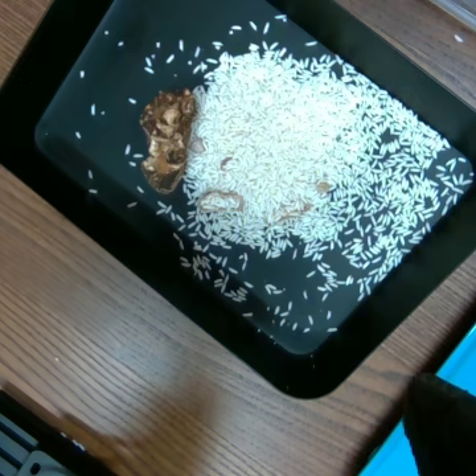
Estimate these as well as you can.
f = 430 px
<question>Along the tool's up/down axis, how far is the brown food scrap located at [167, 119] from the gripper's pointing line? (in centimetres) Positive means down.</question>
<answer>-2.4</answer>
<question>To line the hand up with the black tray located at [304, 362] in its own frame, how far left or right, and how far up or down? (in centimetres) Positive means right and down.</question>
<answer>(6.9, 12.9)</answer>
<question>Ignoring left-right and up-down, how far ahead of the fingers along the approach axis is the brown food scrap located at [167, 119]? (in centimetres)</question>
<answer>18.9</answer>
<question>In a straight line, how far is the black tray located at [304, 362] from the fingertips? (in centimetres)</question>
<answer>21.1</answer>
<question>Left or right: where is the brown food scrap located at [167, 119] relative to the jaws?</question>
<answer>left</answer>
